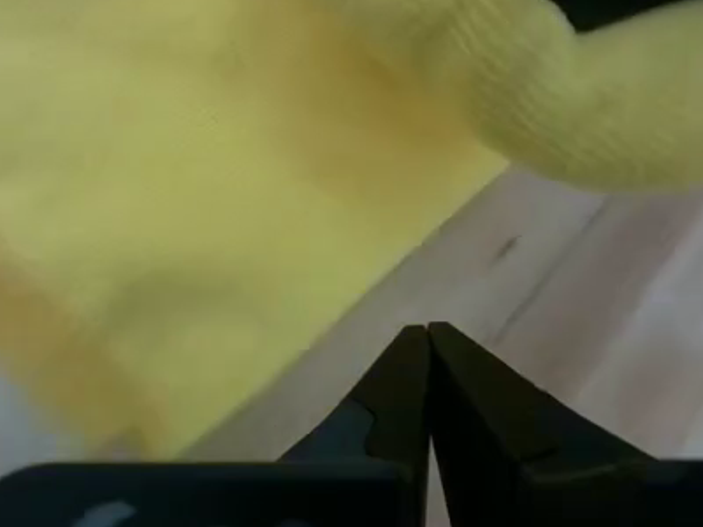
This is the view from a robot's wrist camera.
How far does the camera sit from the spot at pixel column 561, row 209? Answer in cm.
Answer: 18.8
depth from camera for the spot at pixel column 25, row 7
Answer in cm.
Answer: 12.0
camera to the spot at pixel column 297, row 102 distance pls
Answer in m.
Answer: 0.138
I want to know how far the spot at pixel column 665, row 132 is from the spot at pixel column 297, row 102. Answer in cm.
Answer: 8.4
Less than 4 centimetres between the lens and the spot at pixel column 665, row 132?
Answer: No
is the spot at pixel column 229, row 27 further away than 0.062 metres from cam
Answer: Yes
